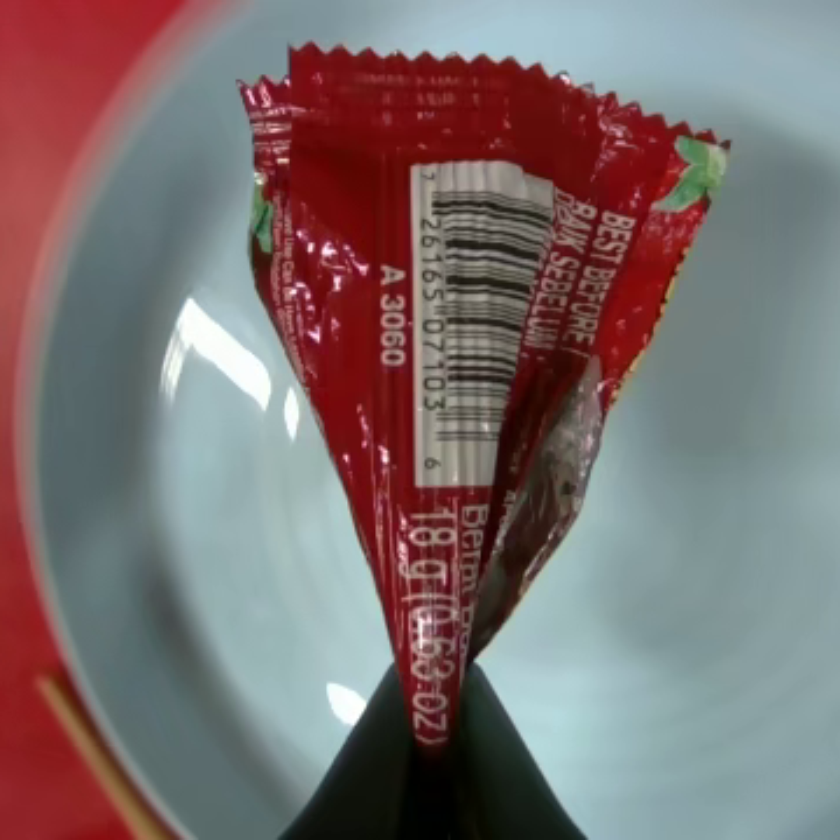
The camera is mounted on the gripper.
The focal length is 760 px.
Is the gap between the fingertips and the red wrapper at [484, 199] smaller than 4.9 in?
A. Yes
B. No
A.
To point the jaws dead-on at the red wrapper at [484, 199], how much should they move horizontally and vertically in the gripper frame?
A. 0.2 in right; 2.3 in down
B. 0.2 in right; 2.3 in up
B.
